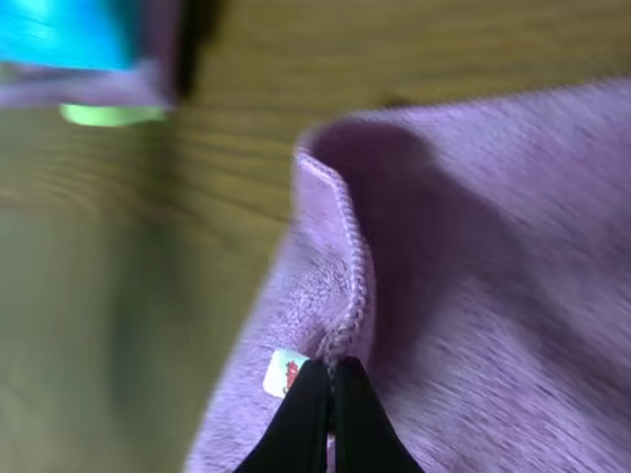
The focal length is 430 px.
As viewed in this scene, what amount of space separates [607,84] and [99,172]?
0.34 metres

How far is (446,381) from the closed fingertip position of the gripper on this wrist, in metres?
0.05

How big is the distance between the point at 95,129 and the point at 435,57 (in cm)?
31.4

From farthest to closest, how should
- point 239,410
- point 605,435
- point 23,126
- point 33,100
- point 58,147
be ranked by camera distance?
point 23,126 → point 58,147 → point 33,100 → point 239,410 → point 605,435

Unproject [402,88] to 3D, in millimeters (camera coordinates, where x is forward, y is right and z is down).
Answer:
(150, 31, -53)

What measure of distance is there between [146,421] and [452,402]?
197 mm

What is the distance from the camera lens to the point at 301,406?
70 millimetres

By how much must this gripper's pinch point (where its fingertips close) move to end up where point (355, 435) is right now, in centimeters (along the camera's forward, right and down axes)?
(-3.4, 0.3, -0.6)

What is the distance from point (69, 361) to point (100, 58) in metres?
0.25

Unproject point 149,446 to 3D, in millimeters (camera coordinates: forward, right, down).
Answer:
(246, -95, 120)

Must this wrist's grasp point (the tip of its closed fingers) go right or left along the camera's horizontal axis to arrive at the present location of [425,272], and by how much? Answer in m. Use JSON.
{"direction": "right", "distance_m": 0.033}

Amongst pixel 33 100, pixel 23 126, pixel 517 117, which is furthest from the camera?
pixel 23 126

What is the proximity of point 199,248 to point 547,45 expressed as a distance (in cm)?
18.1

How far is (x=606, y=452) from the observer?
99 mm

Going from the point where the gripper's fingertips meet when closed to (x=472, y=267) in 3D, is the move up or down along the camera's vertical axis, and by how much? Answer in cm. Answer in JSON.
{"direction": "up", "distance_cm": 2.5}

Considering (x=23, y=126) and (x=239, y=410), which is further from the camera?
(x=23, y=126)

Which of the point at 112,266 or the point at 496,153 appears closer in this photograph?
the point at 496,153

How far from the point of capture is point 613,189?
0.339ft

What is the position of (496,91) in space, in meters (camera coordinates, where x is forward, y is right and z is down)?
(0.127, 0.055, -0.044)

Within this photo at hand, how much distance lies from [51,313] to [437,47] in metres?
0.39

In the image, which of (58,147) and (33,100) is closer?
(33,100)

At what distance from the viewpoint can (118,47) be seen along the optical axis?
0.699 feet

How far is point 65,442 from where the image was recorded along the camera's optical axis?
334 millimetres

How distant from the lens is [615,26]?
10.7 centimetres

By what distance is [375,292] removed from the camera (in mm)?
145

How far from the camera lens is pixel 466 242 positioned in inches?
5.08

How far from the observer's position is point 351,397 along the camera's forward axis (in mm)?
73
